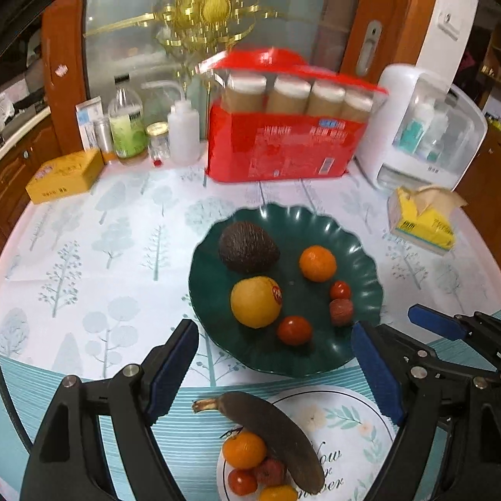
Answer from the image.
### Suppose the white sterilizer box at [424, 138] moved straight down the image without any sideways drift. Would it end up in the left half of the frame?
no

### Which way should a virtual pan shift the view, right or left, so that the white plate at [349, 434] drifts toward the edge?
left

